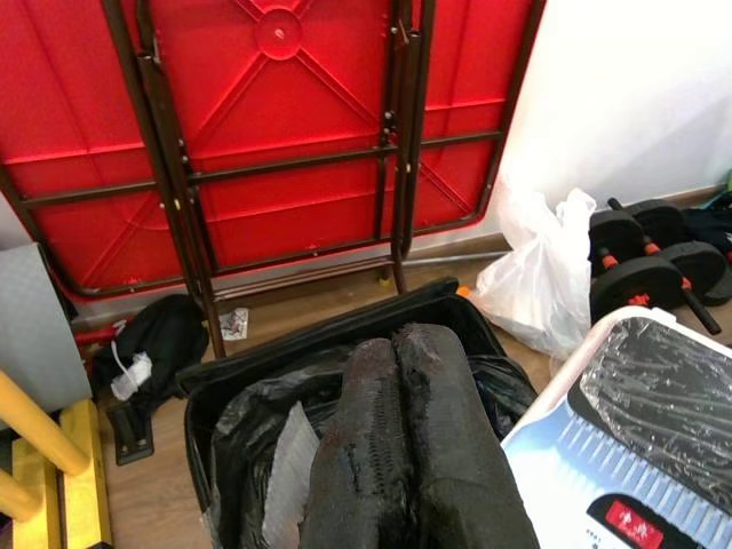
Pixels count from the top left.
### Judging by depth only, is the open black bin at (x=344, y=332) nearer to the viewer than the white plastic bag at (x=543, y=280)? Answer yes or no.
Yes.

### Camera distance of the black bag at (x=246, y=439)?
~61.0 centimeters.

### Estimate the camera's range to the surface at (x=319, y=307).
~110.8 centimeters.

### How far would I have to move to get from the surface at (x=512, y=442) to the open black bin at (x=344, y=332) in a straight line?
~35.0 centimeters.

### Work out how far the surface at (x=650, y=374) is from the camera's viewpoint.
~33.3 centimeters.

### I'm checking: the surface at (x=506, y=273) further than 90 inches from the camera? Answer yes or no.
No.

